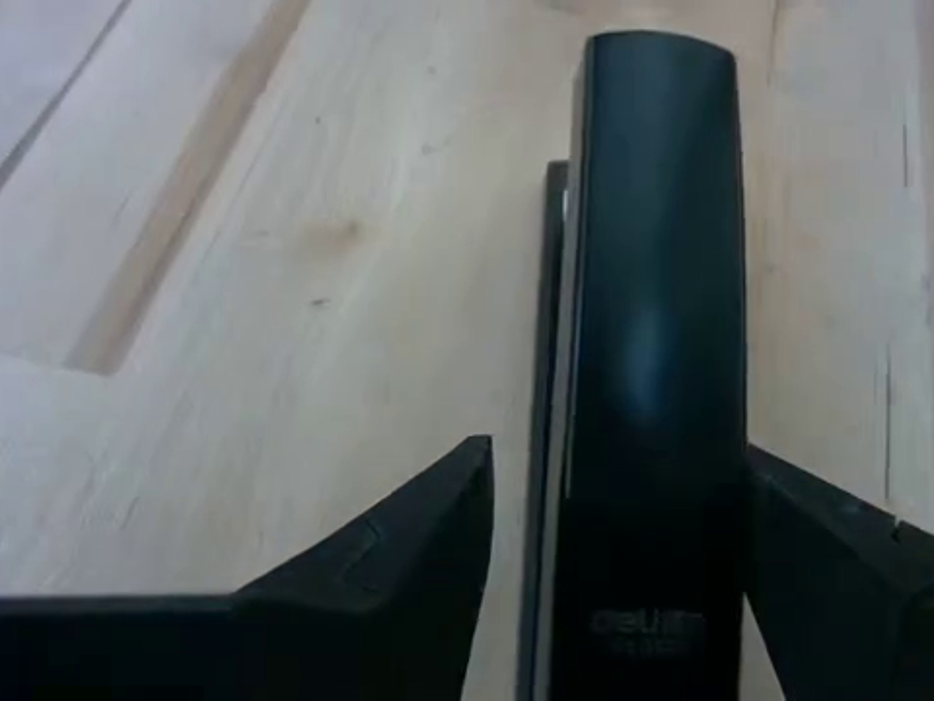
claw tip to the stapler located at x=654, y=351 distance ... 24 mm
